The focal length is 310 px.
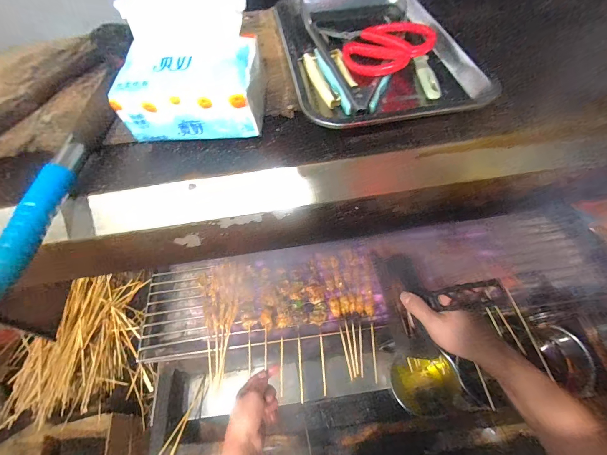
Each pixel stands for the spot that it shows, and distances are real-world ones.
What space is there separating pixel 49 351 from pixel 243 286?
64.7 cm

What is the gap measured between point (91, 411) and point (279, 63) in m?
0.929

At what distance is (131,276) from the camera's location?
3.418 ft

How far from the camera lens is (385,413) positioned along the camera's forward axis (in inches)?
27.86

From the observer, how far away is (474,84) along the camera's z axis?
1.134 feet

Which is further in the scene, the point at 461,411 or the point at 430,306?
the point at 461,411

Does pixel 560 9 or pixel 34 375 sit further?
pixel 560 9

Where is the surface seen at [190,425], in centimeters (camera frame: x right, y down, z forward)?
(-26.6, 46.8, 73.2)

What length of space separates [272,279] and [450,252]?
0.390m

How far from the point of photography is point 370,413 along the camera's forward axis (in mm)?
711

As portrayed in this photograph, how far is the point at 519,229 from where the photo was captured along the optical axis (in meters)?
0.674

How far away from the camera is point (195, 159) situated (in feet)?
1.084

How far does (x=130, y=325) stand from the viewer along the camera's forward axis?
98.0cm

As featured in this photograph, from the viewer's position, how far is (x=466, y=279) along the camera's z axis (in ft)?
2.130

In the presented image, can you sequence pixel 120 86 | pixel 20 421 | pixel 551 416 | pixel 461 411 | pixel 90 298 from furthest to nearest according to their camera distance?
pixel 90 298, pixel 20 421, pixel 461 411, pixel 551 416, pixel 120 86

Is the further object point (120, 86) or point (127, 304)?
point (127, 304)

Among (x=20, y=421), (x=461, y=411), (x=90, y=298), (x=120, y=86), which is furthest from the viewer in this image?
(x=90, y=298)

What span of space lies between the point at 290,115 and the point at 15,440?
1.539 m

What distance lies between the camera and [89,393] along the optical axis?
817 millimetres

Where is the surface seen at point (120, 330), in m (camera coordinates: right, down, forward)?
(-0.563, 0.318, 0.951)

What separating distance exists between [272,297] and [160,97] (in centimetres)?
47.2

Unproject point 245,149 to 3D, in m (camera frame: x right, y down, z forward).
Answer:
(-0.062, -0.083, 0.329)

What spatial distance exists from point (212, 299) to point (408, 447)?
0.534m
